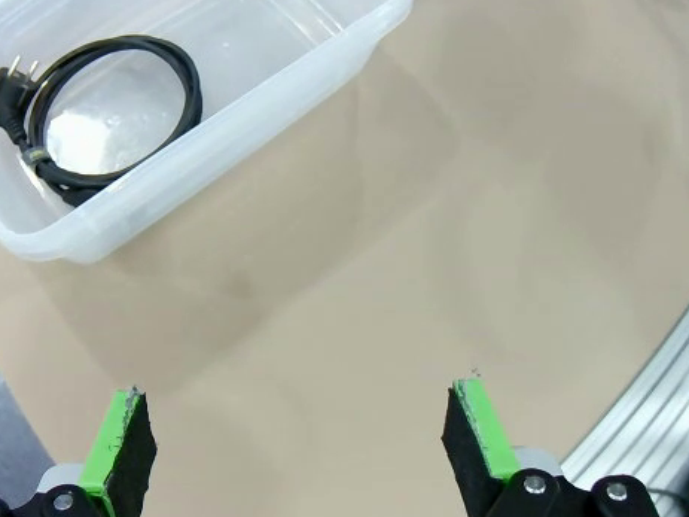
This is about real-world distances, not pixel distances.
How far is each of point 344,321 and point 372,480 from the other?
4.66 inches

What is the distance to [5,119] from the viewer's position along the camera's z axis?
348mm

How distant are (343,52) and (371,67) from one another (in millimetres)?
123

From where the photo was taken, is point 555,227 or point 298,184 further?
point 555,227

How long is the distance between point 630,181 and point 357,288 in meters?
0.289

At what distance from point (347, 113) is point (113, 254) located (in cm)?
21.7

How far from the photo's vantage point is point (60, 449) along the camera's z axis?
1.100ft

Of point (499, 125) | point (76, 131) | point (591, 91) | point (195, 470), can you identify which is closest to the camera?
point (195, 470)

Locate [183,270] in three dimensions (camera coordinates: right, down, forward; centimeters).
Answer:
(-11.7, 0.9, 38.2)

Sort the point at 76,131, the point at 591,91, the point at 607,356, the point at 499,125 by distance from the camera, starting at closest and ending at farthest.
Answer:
the point at 76,131
the point at 607,356
the point at 499,125
the point at 591,91

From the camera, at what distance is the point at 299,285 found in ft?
1.288

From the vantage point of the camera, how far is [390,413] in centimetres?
37.9

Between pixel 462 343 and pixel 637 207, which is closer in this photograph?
pixel 462 343

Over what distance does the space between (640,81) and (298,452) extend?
50.1cm

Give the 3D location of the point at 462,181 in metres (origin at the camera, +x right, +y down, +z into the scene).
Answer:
(0.097, -0.063, 0.434)

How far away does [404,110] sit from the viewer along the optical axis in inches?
17.40

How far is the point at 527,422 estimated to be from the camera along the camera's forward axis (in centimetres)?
39.3

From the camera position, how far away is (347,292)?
15.62 inches

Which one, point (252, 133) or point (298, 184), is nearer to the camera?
point (252, 133)

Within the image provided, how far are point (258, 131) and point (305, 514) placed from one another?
0.898ft

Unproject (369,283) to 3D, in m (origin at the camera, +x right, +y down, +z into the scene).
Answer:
(0.019, 0.019, 0.401)

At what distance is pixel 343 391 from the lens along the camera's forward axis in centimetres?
37.8

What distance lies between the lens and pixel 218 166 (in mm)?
376
